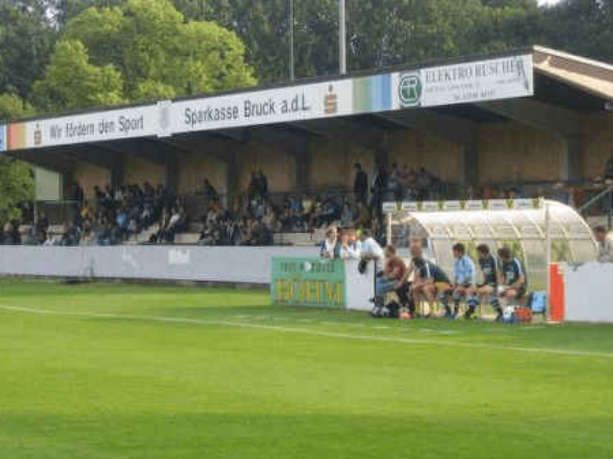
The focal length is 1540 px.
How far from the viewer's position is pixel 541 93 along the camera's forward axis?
134ft

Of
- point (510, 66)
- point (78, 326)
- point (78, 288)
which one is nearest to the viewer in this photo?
point (78, 326)

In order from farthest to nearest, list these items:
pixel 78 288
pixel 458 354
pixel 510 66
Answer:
pixel 78 288, pixel 510 66, pixel 458 354

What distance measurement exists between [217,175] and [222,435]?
4563cm

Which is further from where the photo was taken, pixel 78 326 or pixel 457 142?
pixel 457 142

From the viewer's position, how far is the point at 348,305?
31406 millimetres

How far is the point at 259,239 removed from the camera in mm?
47079

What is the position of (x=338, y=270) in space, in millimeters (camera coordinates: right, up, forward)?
(655, -836, 31616)

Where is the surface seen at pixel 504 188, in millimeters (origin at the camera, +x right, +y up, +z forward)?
(5542, 1143, 43285)

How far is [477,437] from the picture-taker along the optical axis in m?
12.7

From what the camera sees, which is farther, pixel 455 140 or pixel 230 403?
pixel 455 140

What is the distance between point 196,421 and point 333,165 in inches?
1548

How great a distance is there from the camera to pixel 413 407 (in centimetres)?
1479

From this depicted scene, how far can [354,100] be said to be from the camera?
4401 centimetres

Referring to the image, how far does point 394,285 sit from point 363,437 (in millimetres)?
16717

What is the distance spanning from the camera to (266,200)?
169 ft

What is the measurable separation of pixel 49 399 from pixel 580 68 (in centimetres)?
2473

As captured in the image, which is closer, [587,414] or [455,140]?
[587,414]

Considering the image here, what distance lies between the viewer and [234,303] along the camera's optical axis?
1395 inches

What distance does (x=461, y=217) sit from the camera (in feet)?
103

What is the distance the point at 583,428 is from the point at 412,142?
119 feet

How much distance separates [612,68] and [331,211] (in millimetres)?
12309

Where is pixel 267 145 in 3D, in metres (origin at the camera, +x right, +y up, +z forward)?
(-1.34, 2.92, 53.37)
